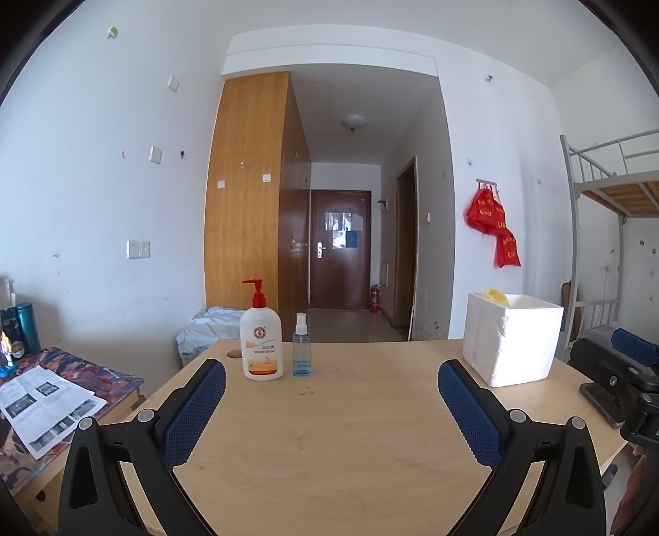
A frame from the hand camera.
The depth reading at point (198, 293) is 166 cm.
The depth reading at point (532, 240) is 162 cm.
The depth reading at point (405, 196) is 285 cm.
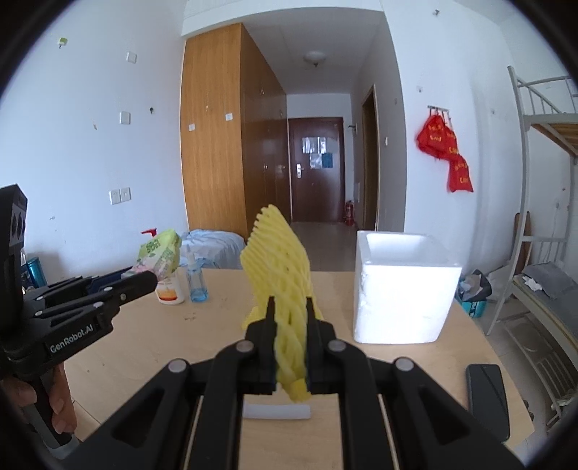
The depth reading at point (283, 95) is 320 cm.
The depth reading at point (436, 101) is 114 cm.
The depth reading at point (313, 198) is 412 cm.
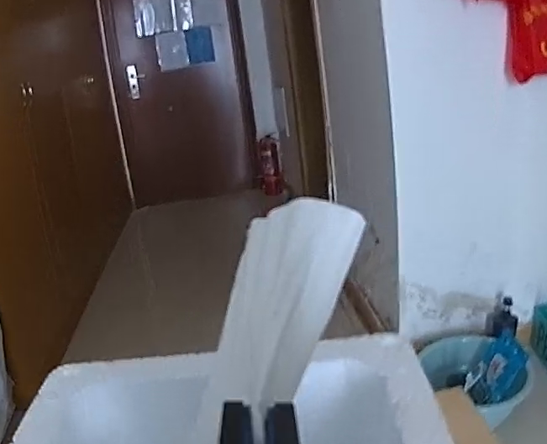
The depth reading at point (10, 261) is 162 cm.
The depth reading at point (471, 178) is 143 cm.
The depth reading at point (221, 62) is 375 cm.
